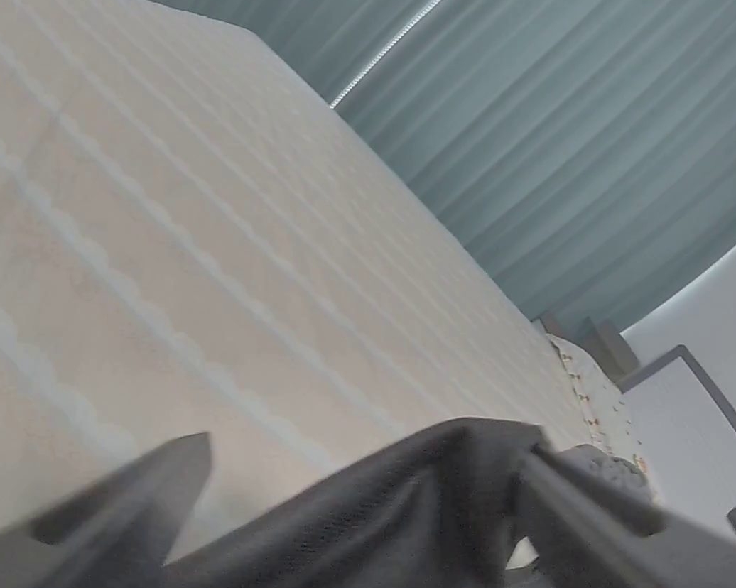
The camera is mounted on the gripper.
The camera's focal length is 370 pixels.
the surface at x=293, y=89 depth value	0.82 meters
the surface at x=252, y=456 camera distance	0.21 meters
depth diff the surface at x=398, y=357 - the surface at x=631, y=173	-0.86 meters
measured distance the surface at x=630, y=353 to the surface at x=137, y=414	1.89 meters
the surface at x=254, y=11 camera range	1.12 meters
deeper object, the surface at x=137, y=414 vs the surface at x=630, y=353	the surface at x=630, y=353
